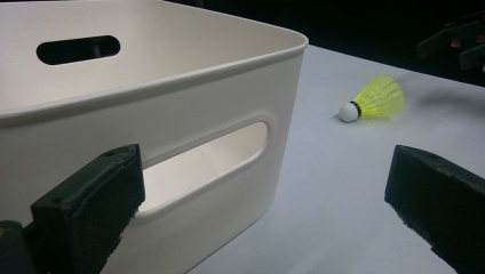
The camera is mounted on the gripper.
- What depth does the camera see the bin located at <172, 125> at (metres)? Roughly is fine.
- approx. 0.11 metres
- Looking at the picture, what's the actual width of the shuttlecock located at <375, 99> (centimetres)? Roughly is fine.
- approx. 5 centimetres
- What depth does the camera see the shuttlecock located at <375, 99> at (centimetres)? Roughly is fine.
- approx. 36 centimetres
